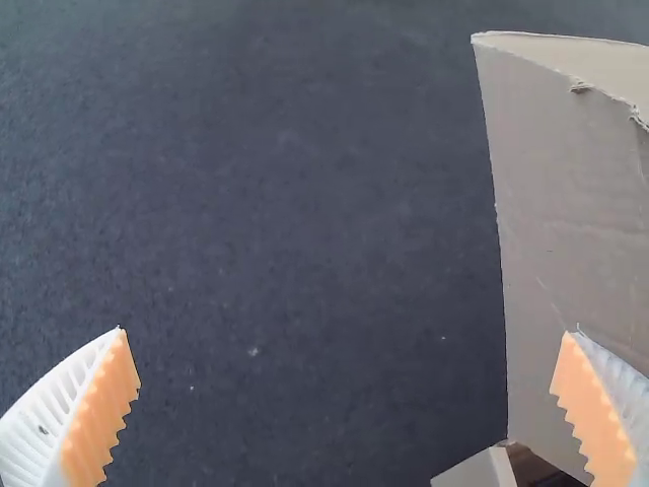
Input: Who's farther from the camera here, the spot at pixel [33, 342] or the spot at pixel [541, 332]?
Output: the spot at pixel [33, 342]
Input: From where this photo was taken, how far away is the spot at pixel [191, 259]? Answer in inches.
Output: about 11.5 inches
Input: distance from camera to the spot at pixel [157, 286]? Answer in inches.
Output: about 11.1 inches
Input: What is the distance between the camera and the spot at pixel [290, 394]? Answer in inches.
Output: about 10.2 inches
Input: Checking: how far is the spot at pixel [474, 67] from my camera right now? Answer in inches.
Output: about 15.8 inches
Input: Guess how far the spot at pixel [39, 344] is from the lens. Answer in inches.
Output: about 10.0 inches
